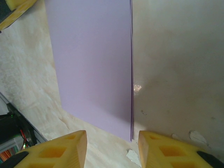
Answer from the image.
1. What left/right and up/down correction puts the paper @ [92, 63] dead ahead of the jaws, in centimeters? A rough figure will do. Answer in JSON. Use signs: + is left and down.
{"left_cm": 2, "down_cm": -4}
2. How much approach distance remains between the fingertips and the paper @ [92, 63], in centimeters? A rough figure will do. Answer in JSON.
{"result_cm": 4}
